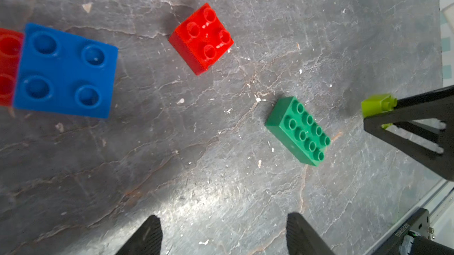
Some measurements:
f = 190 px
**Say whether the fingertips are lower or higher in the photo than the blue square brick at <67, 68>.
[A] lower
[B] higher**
[A]

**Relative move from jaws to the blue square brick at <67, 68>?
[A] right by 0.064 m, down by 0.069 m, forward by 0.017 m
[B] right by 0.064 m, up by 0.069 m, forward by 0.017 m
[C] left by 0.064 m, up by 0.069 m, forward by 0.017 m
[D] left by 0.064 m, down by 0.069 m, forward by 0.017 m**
[C]

